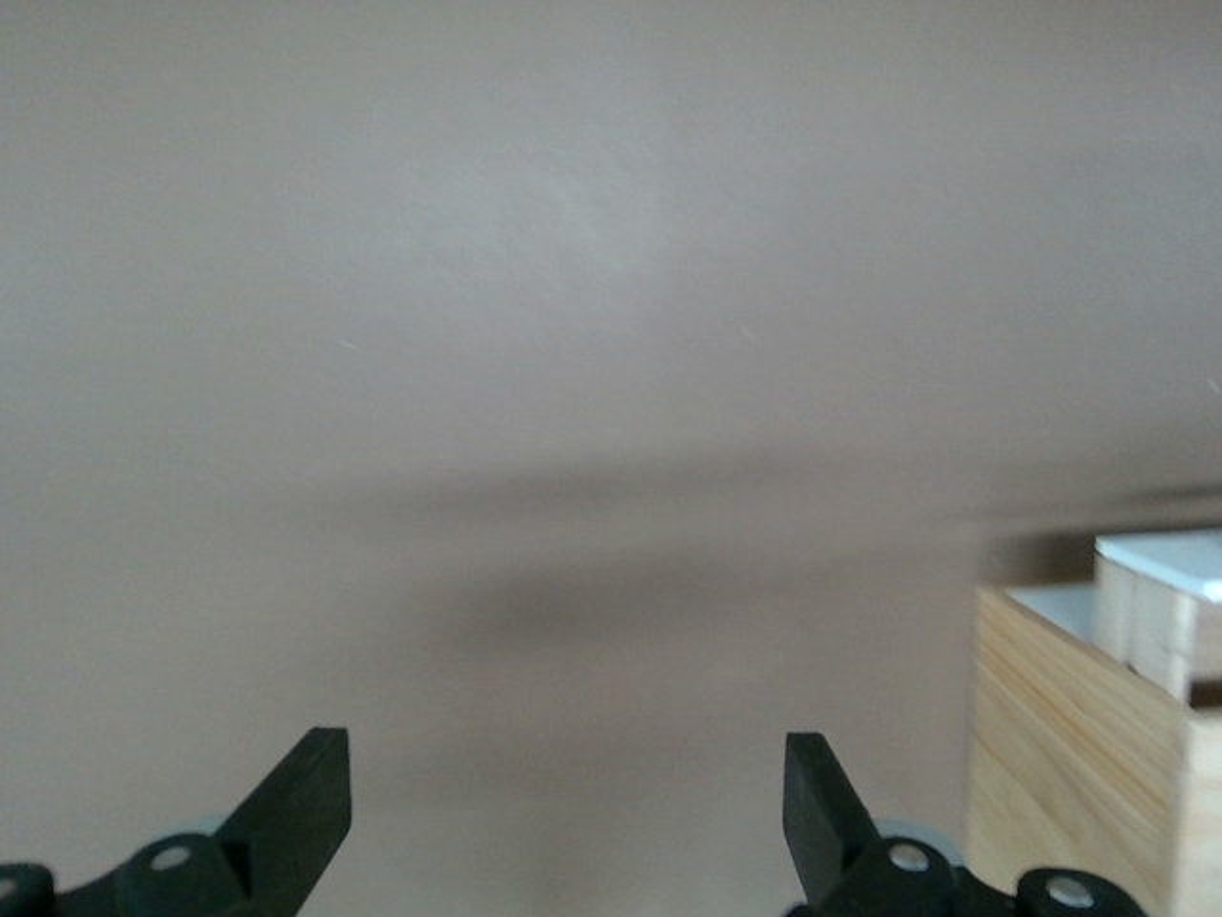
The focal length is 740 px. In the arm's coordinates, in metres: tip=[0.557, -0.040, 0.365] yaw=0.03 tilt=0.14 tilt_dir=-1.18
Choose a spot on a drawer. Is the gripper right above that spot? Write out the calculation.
Drawer: at (1165, 562)
Where the gripper would land: (576, 443)
Gap right in the image ≈ 0.332 m
Gap up in the image ≈ -0.053 m
Image right, in the arm's axes = (cos(yaw), sin(yaw)) = (cos(0.03), sin(0.03)) = (1.000, 0.030)
Image up, in the arm's axes = (-sin(yaw), cos(yaw)) = (-0.030, 1.000)
Move = gap right × image right + gap up × image up = 0.332 × (1.000, 0.030) + (-0.053) × (-0.030, 1.000) = (0.334, -0.043) m
New position = tip + move = (0.557, -0.040) + (0.334, -0.043) = (0.891, -0.083) m
Distance to move = √(0.334² + (-0.043)²) = 0.337 m
Lined up (within 0.02 m)? 0.337 ≥ 0.02, so no
